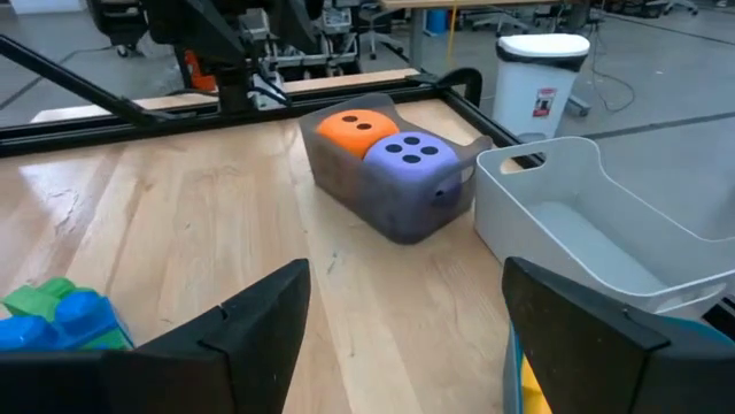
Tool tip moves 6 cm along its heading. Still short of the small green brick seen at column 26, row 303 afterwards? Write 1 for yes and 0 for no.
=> 1
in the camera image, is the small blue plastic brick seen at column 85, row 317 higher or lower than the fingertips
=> Lower
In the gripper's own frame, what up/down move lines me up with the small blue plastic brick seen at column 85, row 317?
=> Down: 10.5 cm
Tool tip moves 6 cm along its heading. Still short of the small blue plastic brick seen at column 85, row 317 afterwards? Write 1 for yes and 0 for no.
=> 1
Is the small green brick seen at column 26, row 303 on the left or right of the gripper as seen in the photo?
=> Left
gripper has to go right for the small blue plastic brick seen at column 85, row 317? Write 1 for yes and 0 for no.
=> 0
